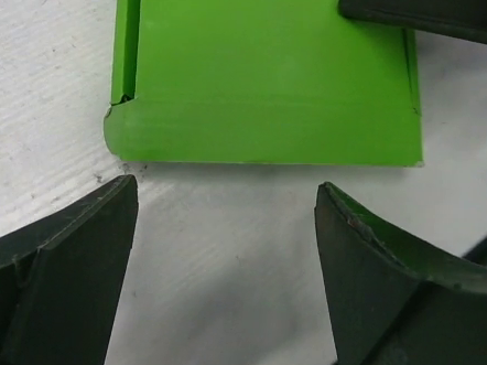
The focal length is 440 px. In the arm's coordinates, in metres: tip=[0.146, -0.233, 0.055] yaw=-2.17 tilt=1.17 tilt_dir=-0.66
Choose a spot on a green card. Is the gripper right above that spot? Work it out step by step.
Green card: pixel (242, 67)
Where the gripper would land: (213, 205)
Error right in the picture ~ 0.008 m
Error up in the picture ~ 0.053 m
Picture right, in the arm's axes = (cos(yaw), sin(yaw)) = (cos(-2.17), sin(-2.17)) = (-0.564, -0.826)
Picture up, in the arm's axes = (-sin(yaw), cos(yaw)) = (0.826, -0.564)
Move = error right * picture right + error up * picture up = 0.008 * (-0.564, -0.826) + 0.053 * (0.826, -0.564) = (0.039, -0.036) m
Goal = tip + move = (0.146, -0.233) + (0.039, -0.036) = (0.185, -0.269) m
Distance to move = sqrt(0.039**2 + (-0.036)**2) = 0.053 m
Lined up (within 0.02 m)? 0.053 >= 0.02, so no
